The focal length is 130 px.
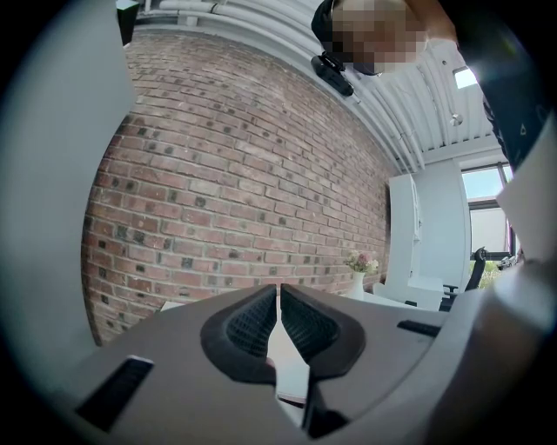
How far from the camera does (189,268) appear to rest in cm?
43.9

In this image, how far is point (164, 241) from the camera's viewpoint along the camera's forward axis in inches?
15.89

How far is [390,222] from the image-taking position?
135.7 cm

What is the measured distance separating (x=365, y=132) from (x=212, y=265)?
1981 mm

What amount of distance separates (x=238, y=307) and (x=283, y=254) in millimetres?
582

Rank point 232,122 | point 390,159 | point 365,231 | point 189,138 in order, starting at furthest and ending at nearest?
point 390,159, point 365,231, point 232,122, point 189,138

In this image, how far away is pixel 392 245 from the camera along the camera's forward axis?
1146 millimetres

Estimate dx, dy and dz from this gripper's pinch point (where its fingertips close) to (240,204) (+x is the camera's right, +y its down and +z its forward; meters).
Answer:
(-0.167, -0.120, 0.439)

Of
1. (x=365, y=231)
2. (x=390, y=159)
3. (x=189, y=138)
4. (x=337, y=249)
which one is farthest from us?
(x=390, y=159)

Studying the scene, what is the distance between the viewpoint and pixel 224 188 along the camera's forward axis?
51.8cm

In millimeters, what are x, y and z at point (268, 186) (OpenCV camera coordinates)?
(-44, -162, 613)

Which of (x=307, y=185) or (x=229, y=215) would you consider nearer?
(x=229, y=215)

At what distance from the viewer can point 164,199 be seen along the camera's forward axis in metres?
0.407

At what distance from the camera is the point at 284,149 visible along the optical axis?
2.199ft

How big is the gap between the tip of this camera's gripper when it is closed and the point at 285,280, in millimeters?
578

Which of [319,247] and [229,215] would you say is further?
[319,247]

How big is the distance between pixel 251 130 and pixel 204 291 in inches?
30.48

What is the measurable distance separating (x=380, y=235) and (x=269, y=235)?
50.35 inches

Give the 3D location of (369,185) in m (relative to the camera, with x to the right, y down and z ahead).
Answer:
(0.897, -0.341, 1.116)

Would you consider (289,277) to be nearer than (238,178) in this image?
No

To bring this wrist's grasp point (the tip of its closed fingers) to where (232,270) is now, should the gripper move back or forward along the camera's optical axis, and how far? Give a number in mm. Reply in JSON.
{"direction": "forward", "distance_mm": 408}

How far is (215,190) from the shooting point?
501 millimetres

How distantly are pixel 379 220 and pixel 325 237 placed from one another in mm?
902

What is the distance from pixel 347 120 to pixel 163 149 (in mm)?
1551

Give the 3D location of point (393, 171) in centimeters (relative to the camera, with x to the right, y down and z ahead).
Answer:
(186.8, -78.6, 164.3)

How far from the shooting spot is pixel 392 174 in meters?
1.588

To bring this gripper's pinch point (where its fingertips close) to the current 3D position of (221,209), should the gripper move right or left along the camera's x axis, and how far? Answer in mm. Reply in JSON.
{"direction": "left", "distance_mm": 237}
